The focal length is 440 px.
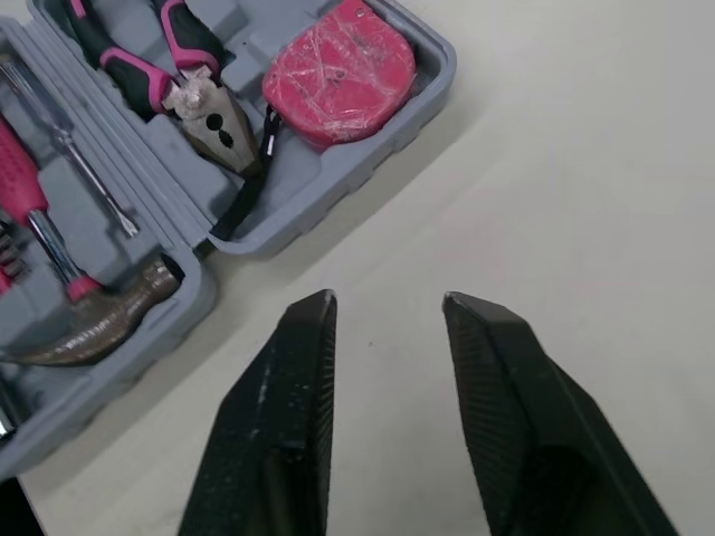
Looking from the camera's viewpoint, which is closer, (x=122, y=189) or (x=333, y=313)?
(x=333, y=313)

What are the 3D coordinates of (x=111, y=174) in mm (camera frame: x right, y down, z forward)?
(-105, -41, 185)

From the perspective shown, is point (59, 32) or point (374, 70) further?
point (59, 32)

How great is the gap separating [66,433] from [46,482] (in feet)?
0.082

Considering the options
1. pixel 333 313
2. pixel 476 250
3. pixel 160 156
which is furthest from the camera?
pixel 160 156

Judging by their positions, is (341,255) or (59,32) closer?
(341,255)

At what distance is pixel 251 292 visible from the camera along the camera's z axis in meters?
0.171

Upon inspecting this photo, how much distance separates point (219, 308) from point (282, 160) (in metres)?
0.065

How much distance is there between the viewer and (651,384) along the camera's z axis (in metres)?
0.138

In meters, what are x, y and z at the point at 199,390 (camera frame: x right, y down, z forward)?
(-0.061, 0.046, 0.167)

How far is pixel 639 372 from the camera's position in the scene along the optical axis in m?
0.140

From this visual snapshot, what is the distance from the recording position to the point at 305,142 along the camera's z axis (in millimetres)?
180

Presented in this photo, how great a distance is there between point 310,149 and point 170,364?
102 millimetres

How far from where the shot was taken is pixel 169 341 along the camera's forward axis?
0.165 metres

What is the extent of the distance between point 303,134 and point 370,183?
0.109 feet

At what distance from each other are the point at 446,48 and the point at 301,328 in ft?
0.435

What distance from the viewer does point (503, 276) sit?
0.507 ft

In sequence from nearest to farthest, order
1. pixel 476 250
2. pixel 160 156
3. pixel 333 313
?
pixel 333 313
pixel 476 250
pixel 160 156

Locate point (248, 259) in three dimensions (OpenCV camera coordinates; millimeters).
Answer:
(-44, -4, 175)

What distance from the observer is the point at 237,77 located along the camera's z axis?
0.620 feet

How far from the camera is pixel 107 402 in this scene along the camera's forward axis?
0.171 meters

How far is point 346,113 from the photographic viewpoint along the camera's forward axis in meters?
0.164

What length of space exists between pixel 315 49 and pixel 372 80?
32 millimetres
